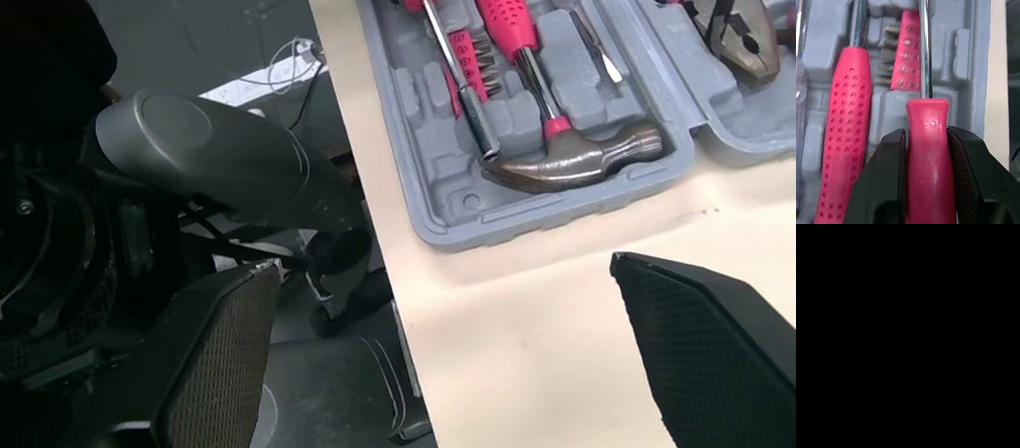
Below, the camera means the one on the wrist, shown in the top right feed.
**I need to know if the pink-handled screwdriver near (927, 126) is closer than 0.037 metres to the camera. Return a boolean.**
False

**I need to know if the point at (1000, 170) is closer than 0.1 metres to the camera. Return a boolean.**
True

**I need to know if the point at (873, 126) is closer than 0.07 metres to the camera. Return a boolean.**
False

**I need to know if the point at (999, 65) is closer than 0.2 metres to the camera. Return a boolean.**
True

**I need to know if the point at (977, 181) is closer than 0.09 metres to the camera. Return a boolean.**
True

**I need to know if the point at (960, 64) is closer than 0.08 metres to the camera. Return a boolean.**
False

